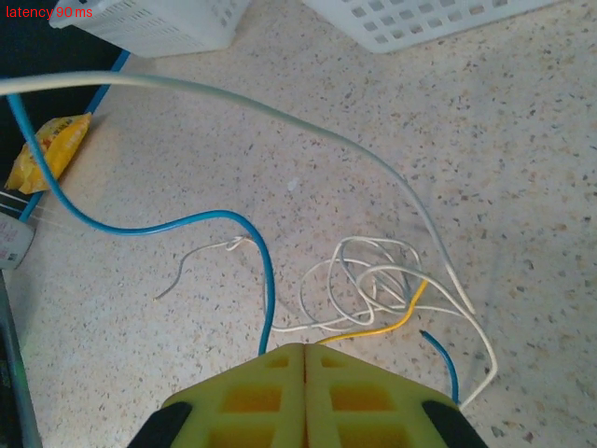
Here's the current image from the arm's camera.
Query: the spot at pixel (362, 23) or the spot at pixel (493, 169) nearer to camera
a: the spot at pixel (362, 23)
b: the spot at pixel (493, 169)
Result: b
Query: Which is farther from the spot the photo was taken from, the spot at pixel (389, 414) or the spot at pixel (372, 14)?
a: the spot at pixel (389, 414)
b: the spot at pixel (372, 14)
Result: b
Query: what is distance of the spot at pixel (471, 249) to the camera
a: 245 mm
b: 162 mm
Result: b
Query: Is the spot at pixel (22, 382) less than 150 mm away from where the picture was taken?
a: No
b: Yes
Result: a
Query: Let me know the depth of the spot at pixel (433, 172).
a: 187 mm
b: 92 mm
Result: a
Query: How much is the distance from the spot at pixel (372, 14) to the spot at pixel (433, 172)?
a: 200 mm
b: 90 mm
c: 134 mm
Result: b
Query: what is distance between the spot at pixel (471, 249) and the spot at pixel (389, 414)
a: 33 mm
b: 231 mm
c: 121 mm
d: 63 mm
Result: c
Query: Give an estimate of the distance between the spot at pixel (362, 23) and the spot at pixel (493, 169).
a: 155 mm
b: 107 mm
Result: b
